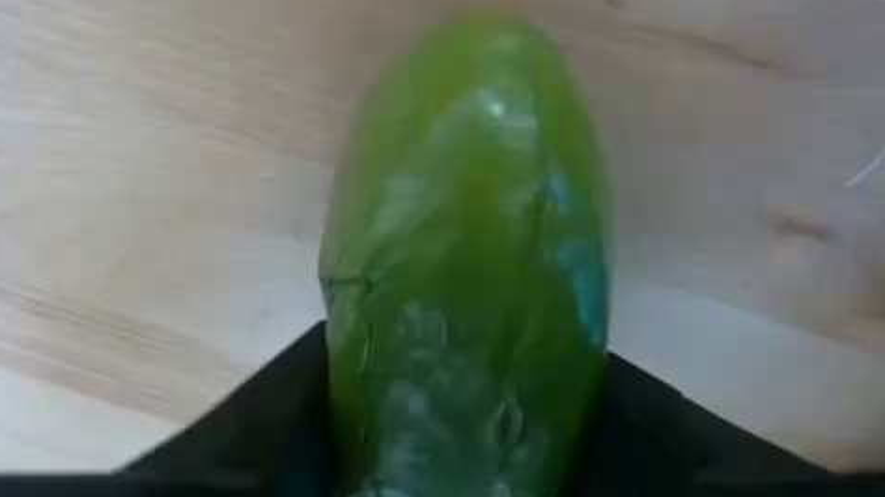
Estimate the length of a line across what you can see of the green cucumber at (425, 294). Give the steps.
Real span ≈ 3.6 cm
Edges: (323, 294), (609, 296)
Span in pixels = √((609 − 323)² + (296 − 294)²) = 286 px
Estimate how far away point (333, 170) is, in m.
0.088
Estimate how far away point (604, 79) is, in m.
0.077
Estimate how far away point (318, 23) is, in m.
0.077
